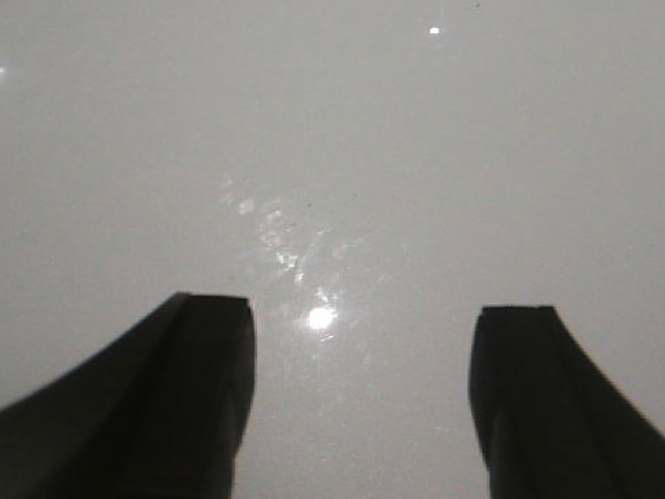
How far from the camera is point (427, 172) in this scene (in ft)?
1.482

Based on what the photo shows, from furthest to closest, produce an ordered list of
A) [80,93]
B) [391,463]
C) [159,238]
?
1. [80,93]
2. [159,238]
3. [391,463]

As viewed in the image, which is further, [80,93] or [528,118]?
[80,93]

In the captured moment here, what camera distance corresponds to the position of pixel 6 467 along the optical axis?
0.071 meters

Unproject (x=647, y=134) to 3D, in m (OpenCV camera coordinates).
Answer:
(0.219, -0.079, 0.458)

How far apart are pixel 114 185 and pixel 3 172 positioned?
82mm

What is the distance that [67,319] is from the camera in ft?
1.335

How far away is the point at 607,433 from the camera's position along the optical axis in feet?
0.273

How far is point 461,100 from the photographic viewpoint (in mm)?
491

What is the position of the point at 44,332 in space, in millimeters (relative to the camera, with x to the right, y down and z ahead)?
(-163, 46, 404)

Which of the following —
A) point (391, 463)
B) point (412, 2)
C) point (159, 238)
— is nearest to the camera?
point (391, 463)

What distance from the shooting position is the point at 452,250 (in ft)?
1.355

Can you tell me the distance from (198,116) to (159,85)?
51 mm

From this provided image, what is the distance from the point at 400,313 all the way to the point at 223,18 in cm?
32.4

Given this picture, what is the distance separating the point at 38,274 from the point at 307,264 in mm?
163

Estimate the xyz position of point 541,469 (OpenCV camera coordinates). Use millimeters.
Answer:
(24, 25, 78)

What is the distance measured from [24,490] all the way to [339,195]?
0.384m

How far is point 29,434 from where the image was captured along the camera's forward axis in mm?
77

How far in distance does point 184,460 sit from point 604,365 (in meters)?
0.326

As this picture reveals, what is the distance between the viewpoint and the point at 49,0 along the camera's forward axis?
0.603m

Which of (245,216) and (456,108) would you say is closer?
(245,216)

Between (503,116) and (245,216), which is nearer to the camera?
(245,216)

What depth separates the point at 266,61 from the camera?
0.534 metres
